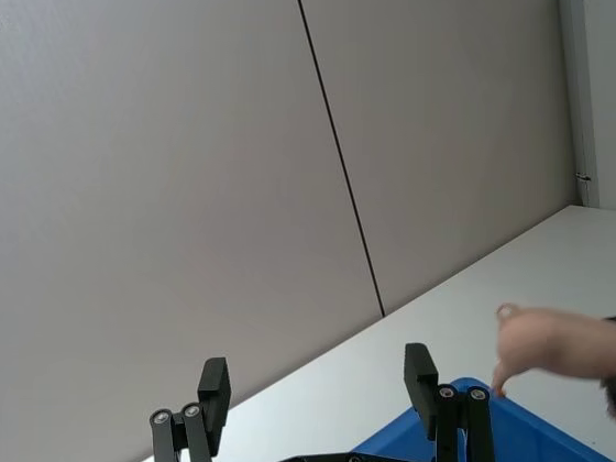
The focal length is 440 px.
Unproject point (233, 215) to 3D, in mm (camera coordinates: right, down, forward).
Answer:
(-84, -18, 488)

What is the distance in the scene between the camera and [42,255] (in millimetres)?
406

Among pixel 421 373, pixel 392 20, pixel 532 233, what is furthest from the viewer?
pixel 532 233

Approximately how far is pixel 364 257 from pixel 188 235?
23.7cm

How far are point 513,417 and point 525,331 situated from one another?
0.149 m

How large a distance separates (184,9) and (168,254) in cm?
25.2

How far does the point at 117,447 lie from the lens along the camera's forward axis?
467 mm

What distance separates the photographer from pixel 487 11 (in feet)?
1.968

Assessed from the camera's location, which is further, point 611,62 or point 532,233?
point 532,233

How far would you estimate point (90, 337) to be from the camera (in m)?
0.438

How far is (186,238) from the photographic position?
0.468 meters

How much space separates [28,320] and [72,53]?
25.5cm

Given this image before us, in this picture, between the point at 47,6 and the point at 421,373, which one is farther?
the point at 47,6

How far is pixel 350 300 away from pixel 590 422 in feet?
0.949

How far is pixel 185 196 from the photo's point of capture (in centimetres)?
46.0

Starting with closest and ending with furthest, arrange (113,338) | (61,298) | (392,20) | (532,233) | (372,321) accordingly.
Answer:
(61,298) → (113,338) → (392,20) → (372,321) → (532,233)

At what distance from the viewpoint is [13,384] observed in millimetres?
411

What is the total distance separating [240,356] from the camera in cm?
52.0

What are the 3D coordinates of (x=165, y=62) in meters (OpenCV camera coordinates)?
(-0.143, -0.170, 0.428)

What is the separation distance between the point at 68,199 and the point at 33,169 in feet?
0.130

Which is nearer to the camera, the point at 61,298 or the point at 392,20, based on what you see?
the point at 61,298

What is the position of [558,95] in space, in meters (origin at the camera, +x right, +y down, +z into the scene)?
(0.405, -0.220, 0.696)

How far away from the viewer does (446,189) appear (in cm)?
62.8
